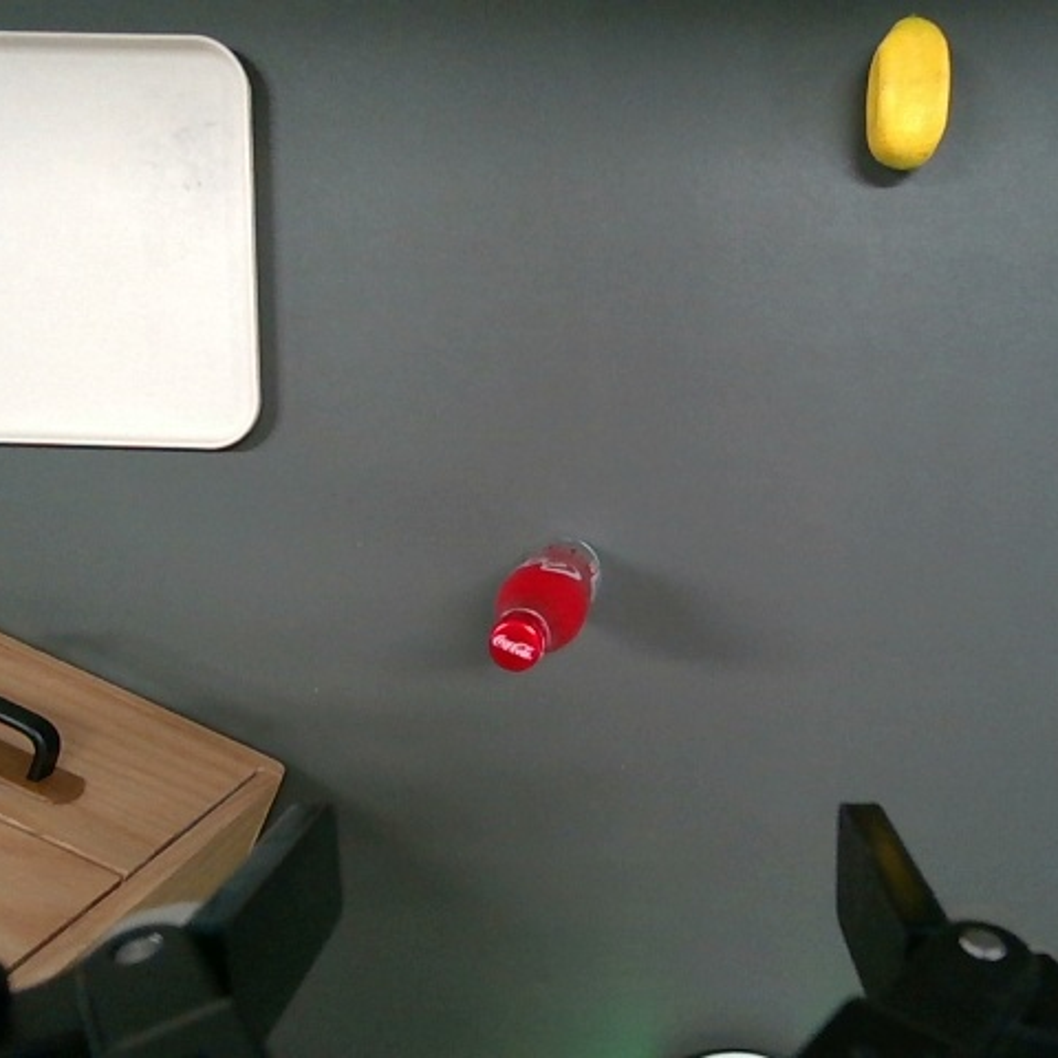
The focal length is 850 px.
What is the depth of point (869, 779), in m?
0.62
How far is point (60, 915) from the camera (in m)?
0.44
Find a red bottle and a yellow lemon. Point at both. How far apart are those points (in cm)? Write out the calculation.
Red bottle: at (538, 611), depth ≈ 46.8 cm
Yellow lemon: at (909, 91), depth ≈ 50.8 cm
Difference across the image ≈ 37.9 cm
Depth difference = 50.8 − 46.8 = 4.0 cm
Straight-line distance = √(difference across the image² + depth difference²) = √(37.9² + 4.0²) = 38.1 cm
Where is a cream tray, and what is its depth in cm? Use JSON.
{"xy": [82, 245], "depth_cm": 58.1}
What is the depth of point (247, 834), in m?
0.61
